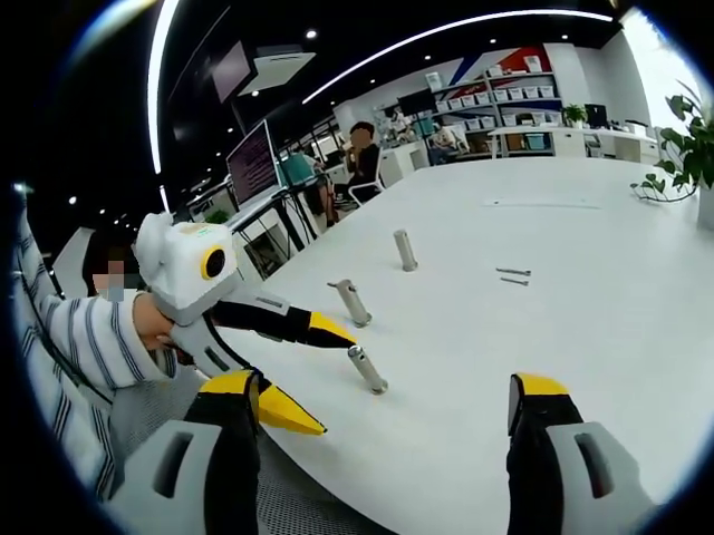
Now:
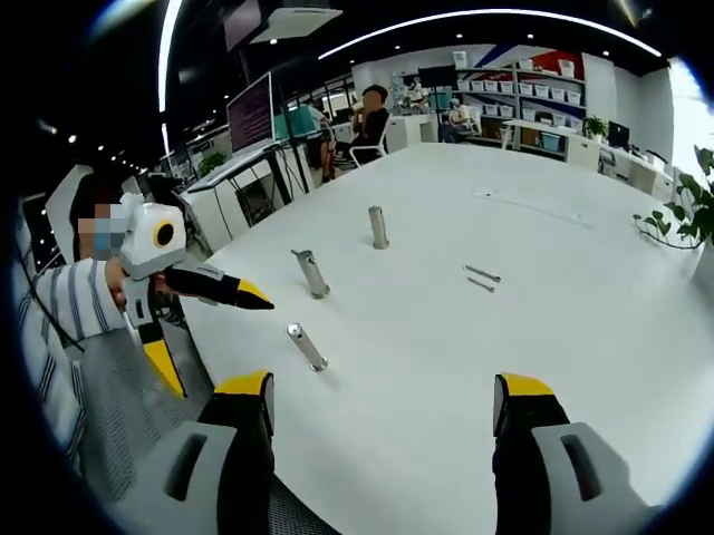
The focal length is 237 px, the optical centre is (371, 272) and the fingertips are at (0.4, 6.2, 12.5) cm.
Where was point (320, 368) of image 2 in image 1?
[381, 390]
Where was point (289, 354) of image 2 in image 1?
[347, 382]
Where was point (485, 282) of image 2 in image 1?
[518, 278]
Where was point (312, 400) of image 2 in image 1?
[376, 422]
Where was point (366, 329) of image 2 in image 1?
[418, 344]
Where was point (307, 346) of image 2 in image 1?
[367, 368]
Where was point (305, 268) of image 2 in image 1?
[345, 297]
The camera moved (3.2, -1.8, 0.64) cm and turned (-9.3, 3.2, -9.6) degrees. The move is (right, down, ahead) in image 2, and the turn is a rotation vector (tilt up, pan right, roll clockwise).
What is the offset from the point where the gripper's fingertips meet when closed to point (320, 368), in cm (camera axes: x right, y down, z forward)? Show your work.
Match in image 1: (381, 390)
Lens distortion: too large to triangulate
Estimated depth ≈ 21.9 cm
Right of the camera ≈ -5.1 cm
Down from the camera ≈ 9.6 cm
From the fingertips = (right, down, depth) − fingertips = (-5.1, 9.6, 21.9) − (0.4, 6.2, 12.5) = (-5.5, 3.4, 9.4) cm
Between the fingers? no
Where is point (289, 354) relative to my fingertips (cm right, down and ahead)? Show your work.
Match in image 1: (347, 382)
Lens distortion: too large to triangulate
Estimated depth ≈ 23.7 cm
Right of the camera ≈ -9.0 cm
Down from the camera ≈ 9.1 cm
From the fingertips = (right, down, depth) − fingertips = (-9.0, 9.1, 23.7) − (0.4, 6.2, 12.5) = (-9.4, 2.9, 11.2) cm
Between the fingers? no
